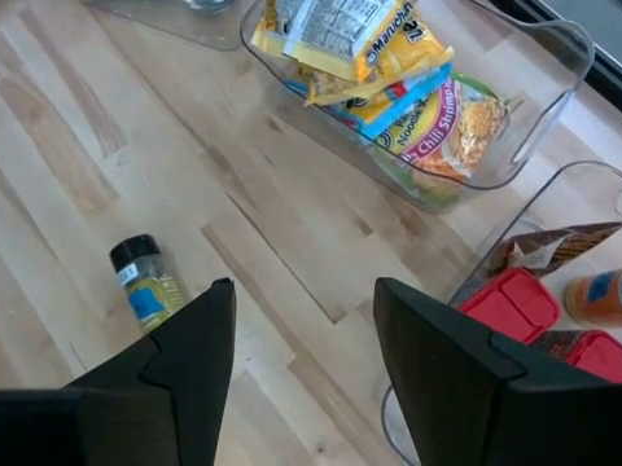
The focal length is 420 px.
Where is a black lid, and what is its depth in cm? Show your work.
Position in the image: (139, 246)
Edge pixels: (110, 260), (154, 241)
Apparent size = sqrt((154 - 110)**2 + (260 - 241)**2) = 48 px
Actual size ~ 4.2 cm
Distance from the camera = focal length * actual size / apparent size = 420 * 4.2 / 48 = 36.8 cm
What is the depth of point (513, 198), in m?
0.405
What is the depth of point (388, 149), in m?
0.354
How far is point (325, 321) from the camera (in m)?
0.391
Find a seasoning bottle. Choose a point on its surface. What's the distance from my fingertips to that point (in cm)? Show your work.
Where the fingertips would meet: at (314, 304), depth ~ 10.9 cm
Seasoning bottle: at (148, 282), depth ~ 36.8 cm
Ahead = object depth - fingertip depth = 36.8 - 10.9 = 25.9 cm
Right of the fingertips ~ -12.0 cm
Down from the fingertips ~ 2.6 cm
Straight-line distance = sqrt(ahead**2 + right**2 + down**2) = sqrt(25.9**2 + (-12.0)**2 + 2.6**2) = 28.7 cm
